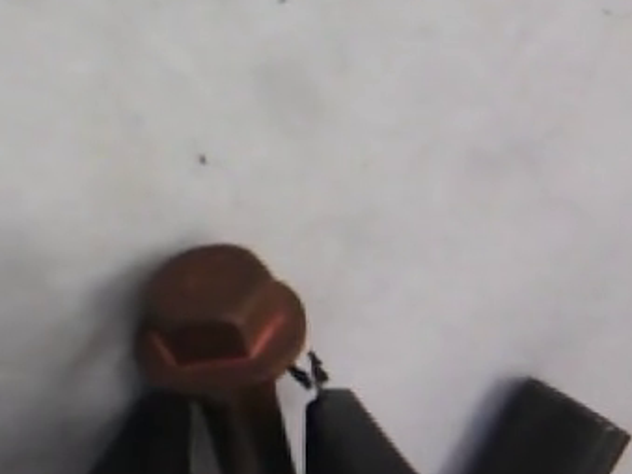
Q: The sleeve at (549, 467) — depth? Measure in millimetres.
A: around 153 millimetres
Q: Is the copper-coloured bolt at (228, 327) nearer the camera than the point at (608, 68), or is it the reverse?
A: the copper-coloured bolt at (228, 327)
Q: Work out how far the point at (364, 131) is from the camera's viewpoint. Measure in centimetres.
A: around 12.9 centimetres
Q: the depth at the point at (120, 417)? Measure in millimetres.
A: around 124 millimetres
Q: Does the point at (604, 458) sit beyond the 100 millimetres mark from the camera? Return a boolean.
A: true
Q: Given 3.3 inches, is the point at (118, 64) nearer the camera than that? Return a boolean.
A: false
